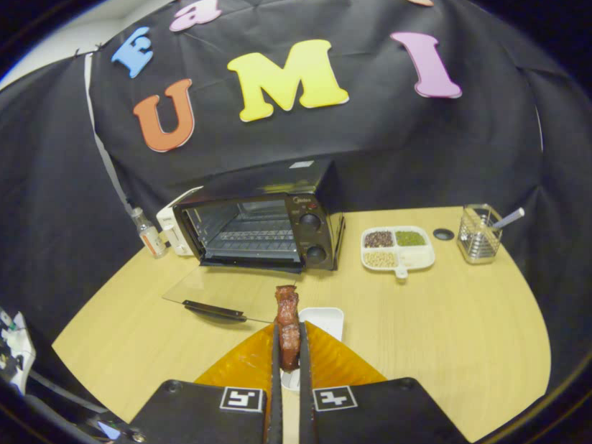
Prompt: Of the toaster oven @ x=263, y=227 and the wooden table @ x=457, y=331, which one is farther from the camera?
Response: the toaster oven

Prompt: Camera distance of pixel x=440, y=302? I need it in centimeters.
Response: about 31.8 cm

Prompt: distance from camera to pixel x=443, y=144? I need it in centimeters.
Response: about 57.3 cm

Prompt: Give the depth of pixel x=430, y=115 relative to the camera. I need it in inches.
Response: about 21.2 in

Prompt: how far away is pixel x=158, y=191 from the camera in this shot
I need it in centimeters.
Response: about 86.1 cm

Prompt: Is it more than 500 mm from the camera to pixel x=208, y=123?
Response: yes

